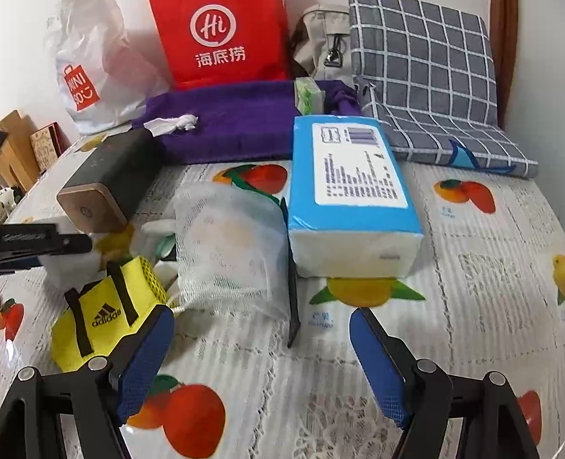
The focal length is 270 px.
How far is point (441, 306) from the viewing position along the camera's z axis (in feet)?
0.57

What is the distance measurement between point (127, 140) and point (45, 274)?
188 millimetres

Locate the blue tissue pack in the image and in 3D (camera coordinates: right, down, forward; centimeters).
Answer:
(349, 198), at (4.5, -2.1, 17.5)

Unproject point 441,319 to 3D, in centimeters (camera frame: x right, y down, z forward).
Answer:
(11.9, 6.4, 16.7)

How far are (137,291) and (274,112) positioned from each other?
341mm

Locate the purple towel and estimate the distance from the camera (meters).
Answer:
(235, 123), 0.388 meters

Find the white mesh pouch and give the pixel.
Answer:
(230,246)

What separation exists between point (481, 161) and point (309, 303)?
284 mm

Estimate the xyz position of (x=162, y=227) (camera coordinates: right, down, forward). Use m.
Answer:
(-0.105, -0.003, 0.224)

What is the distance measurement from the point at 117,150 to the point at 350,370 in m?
0.31

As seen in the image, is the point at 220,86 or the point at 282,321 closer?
the point at 282,321

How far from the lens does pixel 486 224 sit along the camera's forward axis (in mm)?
224

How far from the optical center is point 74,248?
0.582 feet

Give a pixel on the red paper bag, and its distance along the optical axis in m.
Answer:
(221,22), 0.362 m

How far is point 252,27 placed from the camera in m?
0.37

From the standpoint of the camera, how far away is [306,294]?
19.4 cm

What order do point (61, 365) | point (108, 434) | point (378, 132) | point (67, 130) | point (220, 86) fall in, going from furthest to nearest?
point (67, 130) > point (220, 86) > point (378, 132) > point (61, 365) > point (108, 434)

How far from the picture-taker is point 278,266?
0.18 meters

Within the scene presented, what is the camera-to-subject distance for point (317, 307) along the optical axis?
0.608ft

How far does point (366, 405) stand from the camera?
13.5 centimetres

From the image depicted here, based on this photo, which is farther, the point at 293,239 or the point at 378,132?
the point at 378,132
